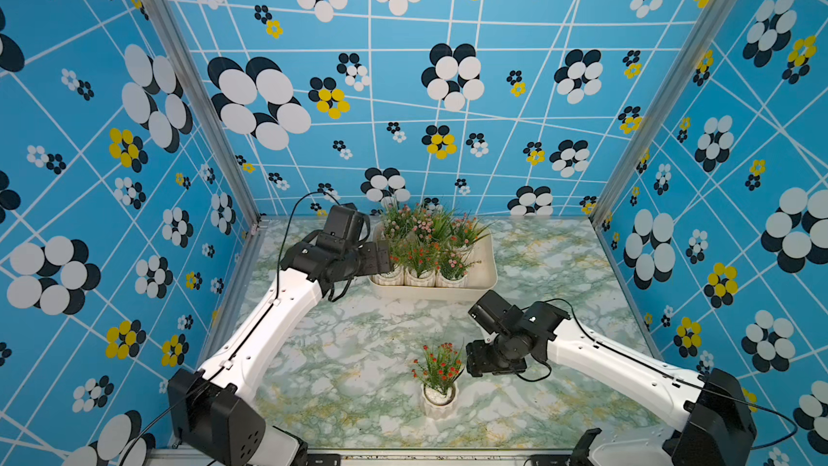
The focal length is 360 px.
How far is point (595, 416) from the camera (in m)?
0.825
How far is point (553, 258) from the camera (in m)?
1.121
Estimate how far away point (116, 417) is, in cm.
69.3
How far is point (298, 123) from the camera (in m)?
0.996
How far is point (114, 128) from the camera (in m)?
0.674
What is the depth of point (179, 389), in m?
0.412
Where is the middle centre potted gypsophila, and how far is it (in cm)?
(453, 261), 93.2 cm
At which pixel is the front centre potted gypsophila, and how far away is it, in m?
(438, 371), 0.738 m
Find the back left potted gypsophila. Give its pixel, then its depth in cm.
(399, 223), 102.8 cm
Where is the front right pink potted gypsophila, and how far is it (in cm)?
(434, 227), 99.8 cm
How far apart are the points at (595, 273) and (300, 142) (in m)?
0.964
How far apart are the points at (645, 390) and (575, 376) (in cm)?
47.5
